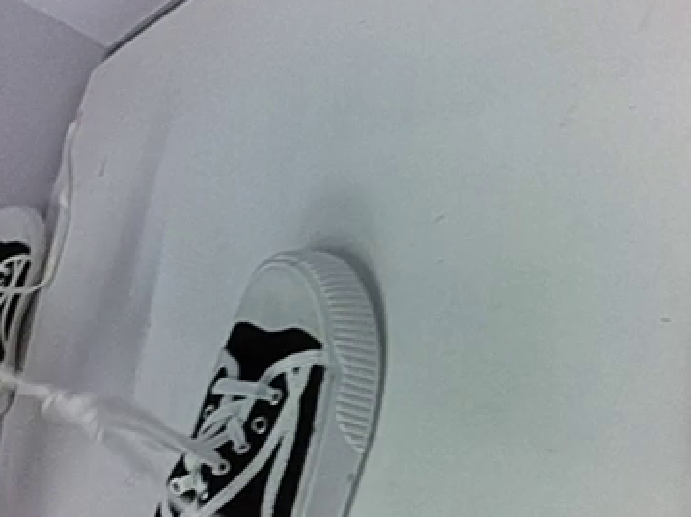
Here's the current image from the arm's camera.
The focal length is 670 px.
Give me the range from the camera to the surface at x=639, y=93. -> Approximately 0.283 metres
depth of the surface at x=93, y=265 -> Approximately 0.637 metres
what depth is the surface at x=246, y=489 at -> Approximately 0.300 metres
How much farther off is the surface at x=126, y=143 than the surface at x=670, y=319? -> Approximately 0.434 metres
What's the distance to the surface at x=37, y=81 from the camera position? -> Approximately 0.837 metres
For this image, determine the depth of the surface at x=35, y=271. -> Approximately 0.712 metres
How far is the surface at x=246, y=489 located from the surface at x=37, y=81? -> Approximately 0.746 metres
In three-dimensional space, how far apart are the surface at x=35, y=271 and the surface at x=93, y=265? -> Approximately 0.128 metres
